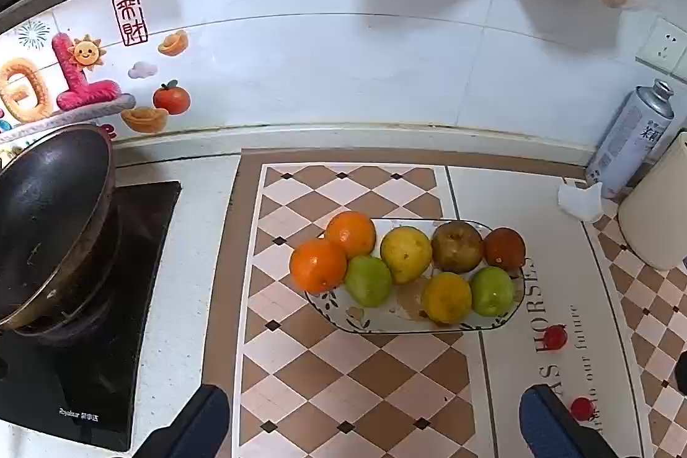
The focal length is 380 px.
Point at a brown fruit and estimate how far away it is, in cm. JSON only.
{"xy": [456, 246], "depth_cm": 43.7}
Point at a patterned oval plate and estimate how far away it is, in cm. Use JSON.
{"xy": [363, 320], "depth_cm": 43.8}
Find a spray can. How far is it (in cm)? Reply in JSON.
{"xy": [629, 137], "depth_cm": 48.2}
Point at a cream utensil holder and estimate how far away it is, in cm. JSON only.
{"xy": [673, 204], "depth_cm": 43.7}
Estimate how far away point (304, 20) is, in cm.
39.5
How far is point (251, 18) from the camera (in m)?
0.382
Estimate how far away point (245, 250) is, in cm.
48.5
